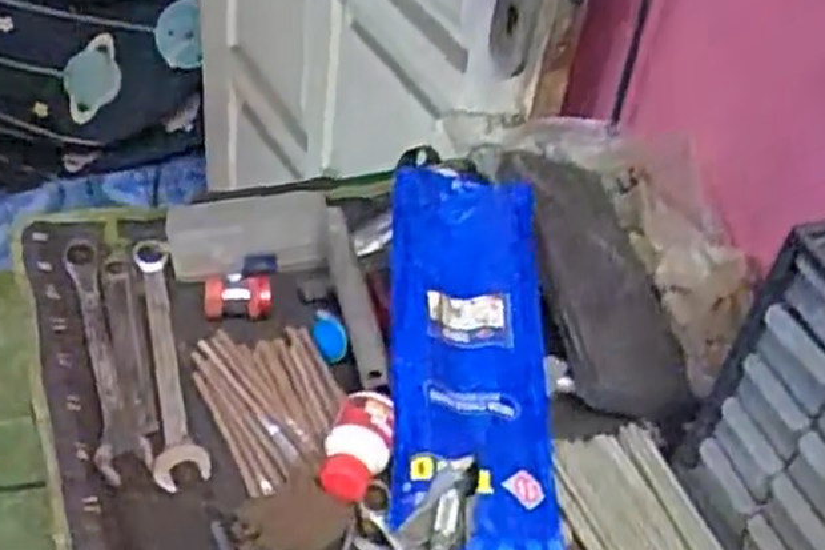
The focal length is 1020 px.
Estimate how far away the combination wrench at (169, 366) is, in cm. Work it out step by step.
Opposite edges: (153, 240), (175, 492)
True size across the line of sight ≈ 18.1 cm
Apparent size = √((175 − 153)² + (492 − 240)²) = 253 px
Depth = focal length × true size ÷ apparent size = 1020 × 18.1 ÷ 253 = 73.0 cm
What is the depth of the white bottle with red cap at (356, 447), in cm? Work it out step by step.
Opposite edges: (383, 393), (335, 498)
True size across the line of sight ≈ 7.1 cm
Apparent size = √((383 − 335)² + (498 − 393)²) = 115 px
Depth = focal length × true size ÷ apparent size = 1020 × 7.1 ÷ 115 = 63.0 cm
